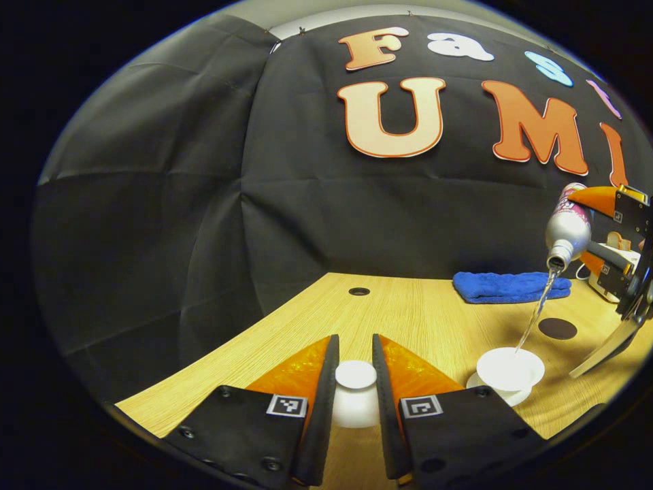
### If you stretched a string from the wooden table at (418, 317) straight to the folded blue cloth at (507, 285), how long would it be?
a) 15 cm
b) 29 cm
b

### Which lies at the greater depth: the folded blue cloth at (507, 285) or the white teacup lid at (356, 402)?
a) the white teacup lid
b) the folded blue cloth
b

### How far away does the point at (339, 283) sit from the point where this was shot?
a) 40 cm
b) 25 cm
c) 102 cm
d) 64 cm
d

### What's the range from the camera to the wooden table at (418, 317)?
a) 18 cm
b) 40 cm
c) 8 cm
b

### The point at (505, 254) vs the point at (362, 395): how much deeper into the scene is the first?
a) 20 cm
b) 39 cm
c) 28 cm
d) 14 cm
b

